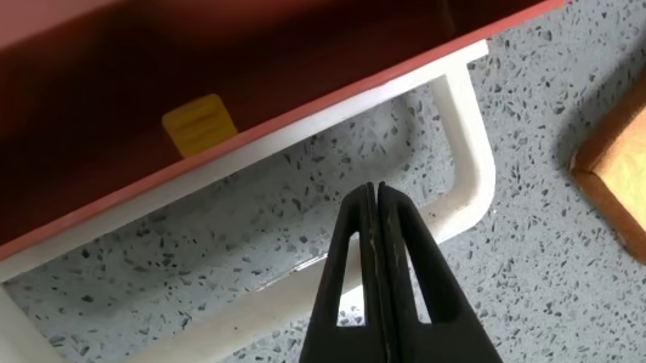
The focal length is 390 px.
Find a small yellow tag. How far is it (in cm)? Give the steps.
Pixel: (197, 125)
Edge pixels: (171, 138), (226, 111)
Apparent size = sqrt((226 - 171)^2 + (138 - 111)^2) = 61 px
Real size: about 1.8 cm
Depth = focal length * real size / apparent size = 390 * 1.8 / 61 = 11.5 cm
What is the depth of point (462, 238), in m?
0.172
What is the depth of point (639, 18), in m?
0.169
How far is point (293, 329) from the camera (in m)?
0.162
